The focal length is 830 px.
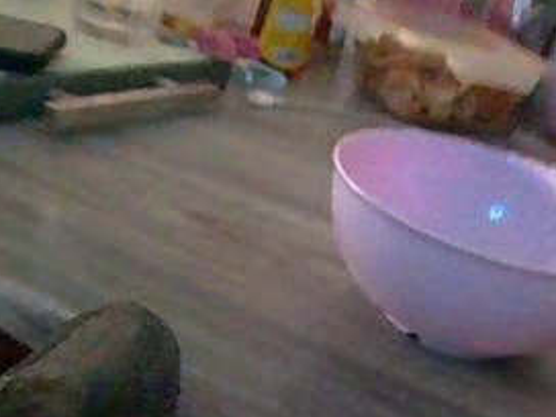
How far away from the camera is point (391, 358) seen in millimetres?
303

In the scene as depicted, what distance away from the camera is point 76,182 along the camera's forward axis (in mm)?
388

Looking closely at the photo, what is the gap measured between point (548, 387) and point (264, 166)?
8.60 inches

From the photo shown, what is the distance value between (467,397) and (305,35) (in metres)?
0.418

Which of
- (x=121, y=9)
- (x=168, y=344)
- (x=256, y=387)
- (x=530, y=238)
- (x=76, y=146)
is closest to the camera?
(x=168, y=344)

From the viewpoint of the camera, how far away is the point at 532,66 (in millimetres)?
608

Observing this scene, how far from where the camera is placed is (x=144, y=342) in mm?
90

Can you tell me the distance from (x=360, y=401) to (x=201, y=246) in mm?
116

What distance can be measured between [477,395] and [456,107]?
1.122 feet

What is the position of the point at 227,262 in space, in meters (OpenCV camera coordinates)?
(-0.020, 0.023, 0.351)

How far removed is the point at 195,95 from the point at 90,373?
1.500 feet

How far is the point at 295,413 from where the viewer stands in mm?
260

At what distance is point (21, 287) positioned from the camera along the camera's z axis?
0.297 meters

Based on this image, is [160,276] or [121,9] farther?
[121,9]

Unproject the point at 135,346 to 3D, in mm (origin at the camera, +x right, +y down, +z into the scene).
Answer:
(-15, 15, 88)

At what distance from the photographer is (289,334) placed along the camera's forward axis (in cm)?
30.7

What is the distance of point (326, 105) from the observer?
0.620 metres

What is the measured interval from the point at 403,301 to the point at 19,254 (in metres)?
0.143

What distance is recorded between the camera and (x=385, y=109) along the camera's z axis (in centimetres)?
64.0

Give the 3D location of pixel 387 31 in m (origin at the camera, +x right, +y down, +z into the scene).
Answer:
(0.079, -0.125, 0.601)

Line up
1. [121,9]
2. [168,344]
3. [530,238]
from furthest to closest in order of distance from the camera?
[121,9], [530,238], [168,344]

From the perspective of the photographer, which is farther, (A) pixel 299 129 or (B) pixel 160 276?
(A) pixel 299 129

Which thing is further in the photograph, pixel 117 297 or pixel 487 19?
pixel 487 19
